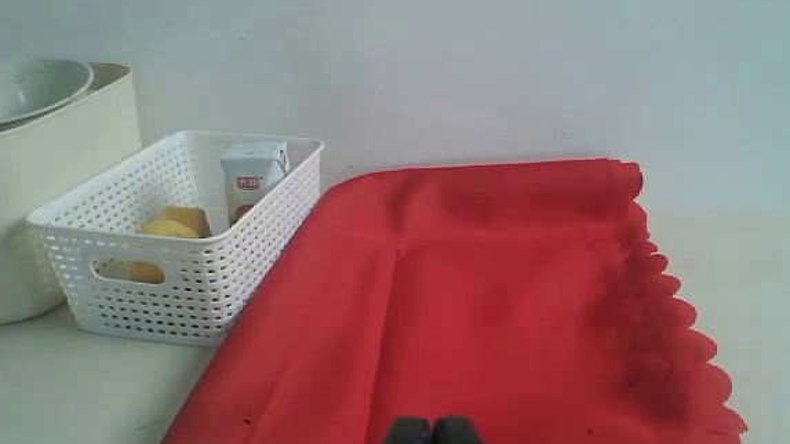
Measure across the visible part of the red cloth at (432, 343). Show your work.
Actual size ≈ 30.9 cm
Endpoints: (240, 320), (728, 379)
Apparent size = √((728 - 240)² + (379 - 320)²) = 492 px
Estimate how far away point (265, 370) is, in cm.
42.8
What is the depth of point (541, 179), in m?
0.619
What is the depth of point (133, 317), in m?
0.482
